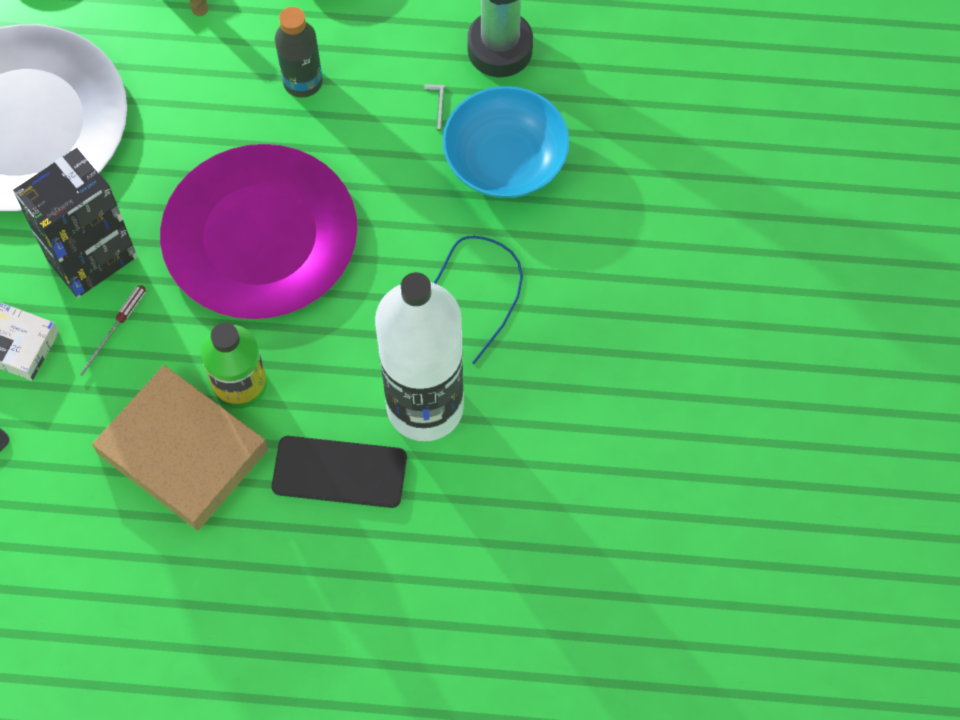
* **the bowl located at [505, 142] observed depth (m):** 2.16
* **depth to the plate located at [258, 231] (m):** 2.11
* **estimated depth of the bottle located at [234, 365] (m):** 1.93
